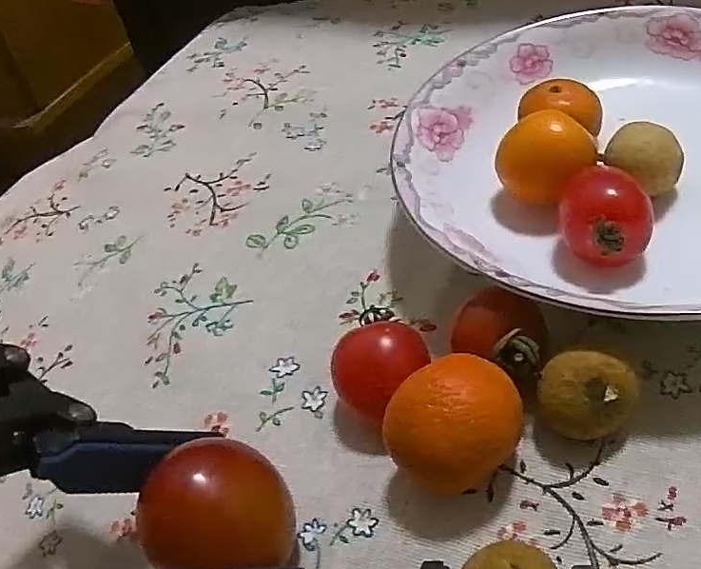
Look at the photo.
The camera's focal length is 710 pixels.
Of the spot at pixel (374,396) and the spot at pixel (600,18), the one with the larger depth is the spot at pixel (600,18).
Between the spot at pixel (326,115) and the spot at pixel (390,267), the distance is 12.0 cm.
In camera coordinates, the spot at pixel (641,83) has a depth of 27.5 cm.
When the spot at pixel (326,115) and the spot at pixel (390,267) are compared by camera distance, the farther is the spot at pixel (326,115).
The spot at pixel (22,71) is at a depth of 82.6 cm.
The distance between the lens and the spot at pixel (665,499) is 16.1 cm.
